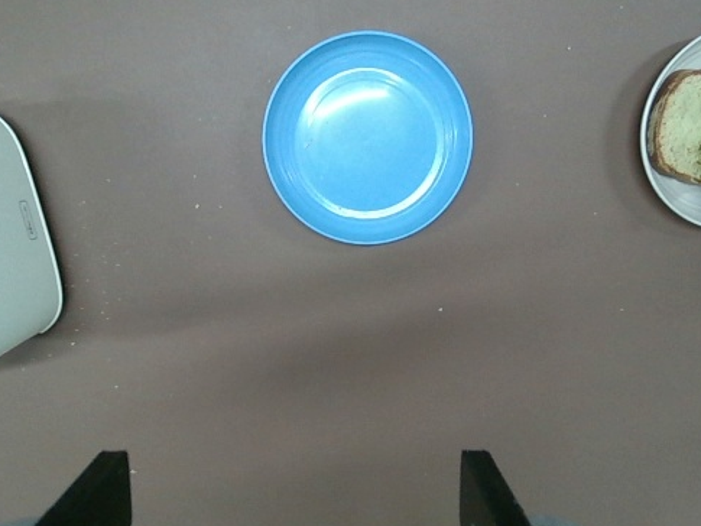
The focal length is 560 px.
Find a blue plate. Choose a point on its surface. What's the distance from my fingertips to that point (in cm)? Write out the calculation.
Where the fingertips would meet: at (297, 462), depth ~ 16.4 cm
Blue plate: at (367, 122), depth ~ 54.2 cm
Ahead = object depth - fingertip depth = 54.2 - 16.4 = 37.8 cm
Right of the fingertips ~ 4.4 cm
Down from the fingertips ~ -18.6 cm
Total distance = sqrt(ahead**2 + right**2 + down**2) = sqrt(37.8**2 + 4.4**2 + (-18.6)**2) = 42.4 cm
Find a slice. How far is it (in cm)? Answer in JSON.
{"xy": [682, 120], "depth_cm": 53.5}
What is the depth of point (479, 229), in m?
0.572
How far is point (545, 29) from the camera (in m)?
0.538
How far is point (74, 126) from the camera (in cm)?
54.7
